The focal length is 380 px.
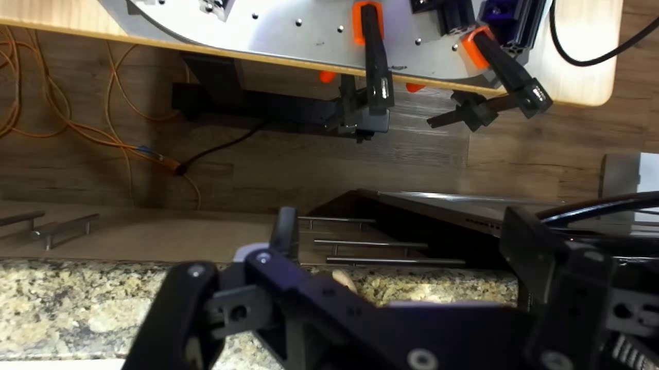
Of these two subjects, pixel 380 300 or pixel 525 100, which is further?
pixel 380 300

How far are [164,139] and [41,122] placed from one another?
0.368 m

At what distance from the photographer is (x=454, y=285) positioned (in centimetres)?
45.3

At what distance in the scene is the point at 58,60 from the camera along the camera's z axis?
1.200m

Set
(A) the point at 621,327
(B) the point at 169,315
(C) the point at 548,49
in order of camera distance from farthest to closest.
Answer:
1. (C) the point at 548,49
2. (A) the point at 621,327
3. (B) the point at 169,315

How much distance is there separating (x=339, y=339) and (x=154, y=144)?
1.329 meters

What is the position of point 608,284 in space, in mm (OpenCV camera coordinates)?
(72, 26, 98)

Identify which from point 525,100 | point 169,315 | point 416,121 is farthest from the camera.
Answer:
point 416,121

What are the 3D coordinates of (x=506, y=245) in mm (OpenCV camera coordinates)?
(73, 25, 158)

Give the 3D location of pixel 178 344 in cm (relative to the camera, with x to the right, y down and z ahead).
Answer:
(-3.3, 3.4, 8.1)

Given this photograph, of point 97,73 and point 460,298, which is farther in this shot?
point 97,73

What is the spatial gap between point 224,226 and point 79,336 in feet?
1.697

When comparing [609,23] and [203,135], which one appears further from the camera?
[203,135]

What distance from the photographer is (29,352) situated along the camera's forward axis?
1.197ft

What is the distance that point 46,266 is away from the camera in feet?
1.210

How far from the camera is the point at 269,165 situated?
4.381 ft

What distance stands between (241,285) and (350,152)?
129.1 centimetres

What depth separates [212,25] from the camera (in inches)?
15.10

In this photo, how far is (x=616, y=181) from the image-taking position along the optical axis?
1421 millimetres

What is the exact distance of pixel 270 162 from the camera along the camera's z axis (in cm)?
133.6

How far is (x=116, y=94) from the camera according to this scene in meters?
1.231

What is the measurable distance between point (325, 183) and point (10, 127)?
101.7cm

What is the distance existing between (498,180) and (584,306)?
4.933 ft
